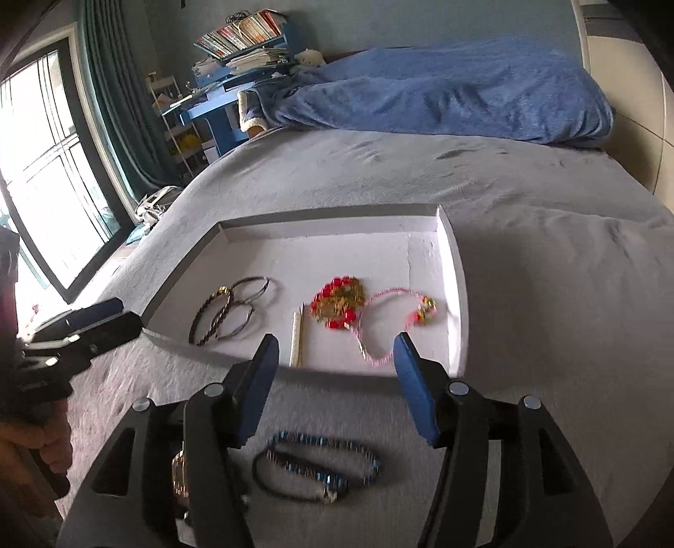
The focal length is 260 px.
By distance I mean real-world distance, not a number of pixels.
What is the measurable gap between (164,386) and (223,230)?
0.223m

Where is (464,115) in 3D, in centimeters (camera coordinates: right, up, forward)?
(39.7, 49.1, 60.7)

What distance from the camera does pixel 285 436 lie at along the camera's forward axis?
14.9 cm

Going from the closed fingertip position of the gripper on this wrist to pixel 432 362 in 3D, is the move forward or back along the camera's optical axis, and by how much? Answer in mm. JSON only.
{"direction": "back", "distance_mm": 39}

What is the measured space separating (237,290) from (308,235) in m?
0.107

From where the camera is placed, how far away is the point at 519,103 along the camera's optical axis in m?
0.502

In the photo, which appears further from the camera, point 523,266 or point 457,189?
point 457,189

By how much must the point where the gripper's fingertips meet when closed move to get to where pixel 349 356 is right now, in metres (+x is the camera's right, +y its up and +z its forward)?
(0.011, -0.023, 0.058)

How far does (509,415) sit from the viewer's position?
6.2cm

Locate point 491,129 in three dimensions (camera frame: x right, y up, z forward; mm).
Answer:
(473, 441, 578)

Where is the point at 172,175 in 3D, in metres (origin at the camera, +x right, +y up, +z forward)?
(-1.261, 0.785, 1.631)

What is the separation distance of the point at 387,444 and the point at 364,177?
0.401 m

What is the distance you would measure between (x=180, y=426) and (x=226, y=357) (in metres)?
0.111

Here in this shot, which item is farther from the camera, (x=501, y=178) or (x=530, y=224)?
(x=501, y=178)

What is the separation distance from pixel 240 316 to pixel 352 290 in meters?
0.111

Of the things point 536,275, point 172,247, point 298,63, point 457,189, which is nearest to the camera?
point 536,275

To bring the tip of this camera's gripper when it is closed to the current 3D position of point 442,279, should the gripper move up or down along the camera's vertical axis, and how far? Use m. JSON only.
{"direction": "up", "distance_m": 0.034}

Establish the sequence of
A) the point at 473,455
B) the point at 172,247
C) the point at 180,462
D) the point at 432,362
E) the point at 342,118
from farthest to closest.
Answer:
1. the point at 342,118
2. the point at 172,247
3. the point at 180,462
4. the point at 432,362
5. the point at 473,455

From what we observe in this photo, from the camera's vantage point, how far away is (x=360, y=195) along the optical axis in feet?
1.251

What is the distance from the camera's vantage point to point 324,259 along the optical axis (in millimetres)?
276

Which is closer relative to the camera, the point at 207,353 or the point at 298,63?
the point at 207,353

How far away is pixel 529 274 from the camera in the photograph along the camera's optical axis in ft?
0.670

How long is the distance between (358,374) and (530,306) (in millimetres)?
167

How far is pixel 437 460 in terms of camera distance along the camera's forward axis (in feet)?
0.389

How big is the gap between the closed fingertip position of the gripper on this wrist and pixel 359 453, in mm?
75

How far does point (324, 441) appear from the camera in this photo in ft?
0.459

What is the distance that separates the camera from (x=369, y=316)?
21.0cm
